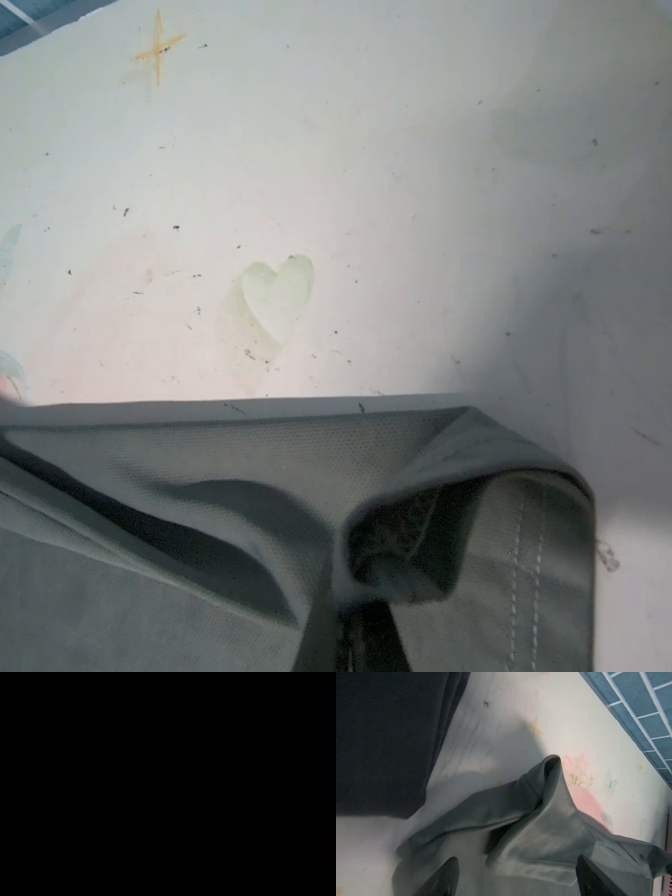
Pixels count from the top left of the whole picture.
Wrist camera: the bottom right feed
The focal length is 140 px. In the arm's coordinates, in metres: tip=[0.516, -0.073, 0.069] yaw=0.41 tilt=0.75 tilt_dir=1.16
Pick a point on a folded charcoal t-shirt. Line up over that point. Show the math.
Folded charcoal t-shirt: at (371, 727)
Where the gripper would land: (484, 836)
Offset right in the picture: about -0.072 m
Offset up in the picture: about 0.075 m
Picture right, in the arm's axes = (cos(yaw), sin(yaw)) = (cos(0.41), sin(0.41)) = (0.917, 0.399)
Picture up, in the arm's axes = (-sin(yaw), cos(yaw)) = (-0.399, 0.917)
Move = offset right * picture right + offset up * picture up = -0.072 * (0.917, 0.399) + 0.075 * (-0.399, 0.917) = (-0.096, 0.040) m
Goal = tip + move = (0.516, -0.073) + (-0.096, 0.040) = (0.420, -0.033) m
Distance to move = sqrt((-0.096)^2 + 0.040^2) = 0.104 m
Lined up before the move (within 0.02 m)? 0.104 >= 0.02, so no
